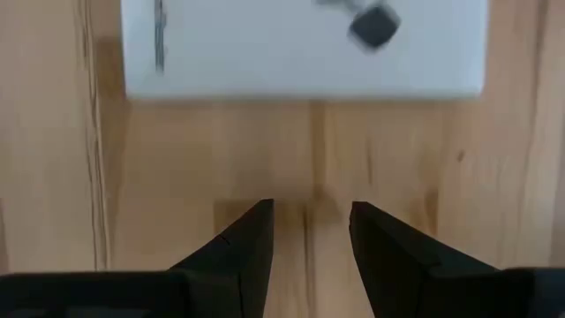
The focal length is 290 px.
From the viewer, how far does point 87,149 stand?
111mm

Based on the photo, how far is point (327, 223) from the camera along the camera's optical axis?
11.0 cm

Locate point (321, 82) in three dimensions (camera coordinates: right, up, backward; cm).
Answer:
(1.1, 2.6, -9.6)

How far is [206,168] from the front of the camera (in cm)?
11.0

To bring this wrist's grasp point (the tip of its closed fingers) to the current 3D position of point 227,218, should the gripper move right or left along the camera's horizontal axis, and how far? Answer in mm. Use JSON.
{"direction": "left", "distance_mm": 34}

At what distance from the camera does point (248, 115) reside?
107mm

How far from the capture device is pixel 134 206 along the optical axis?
11.3 centimetres

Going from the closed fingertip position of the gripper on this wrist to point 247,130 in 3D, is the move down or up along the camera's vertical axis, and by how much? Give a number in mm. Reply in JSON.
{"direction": "up", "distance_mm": 30}

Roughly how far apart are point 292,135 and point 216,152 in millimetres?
29

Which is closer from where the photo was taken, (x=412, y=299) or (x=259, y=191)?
(x=412, y=299)

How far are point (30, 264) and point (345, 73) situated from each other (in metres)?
0.14

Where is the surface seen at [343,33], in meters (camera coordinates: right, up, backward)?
(0.018, 0.042, -0.094)

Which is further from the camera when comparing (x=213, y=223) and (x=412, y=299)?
(x=213, y=223)

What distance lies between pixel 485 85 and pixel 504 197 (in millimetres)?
42

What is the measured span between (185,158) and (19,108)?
0.222 ft

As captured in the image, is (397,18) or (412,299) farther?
(397,18)

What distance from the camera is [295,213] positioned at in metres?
0.11

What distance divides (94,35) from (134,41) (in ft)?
0.07

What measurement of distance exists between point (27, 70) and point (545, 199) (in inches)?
7.85

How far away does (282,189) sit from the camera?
0.358 ft

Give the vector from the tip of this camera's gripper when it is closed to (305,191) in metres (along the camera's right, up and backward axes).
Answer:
(-0.004, 0.007, 0.000)

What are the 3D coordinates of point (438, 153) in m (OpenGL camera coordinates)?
(0.055, 0.003, -0.105)

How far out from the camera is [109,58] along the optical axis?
0.11 m

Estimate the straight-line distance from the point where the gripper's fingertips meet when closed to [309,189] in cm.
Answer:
0.8

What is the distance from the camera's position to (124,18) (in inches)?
3.82
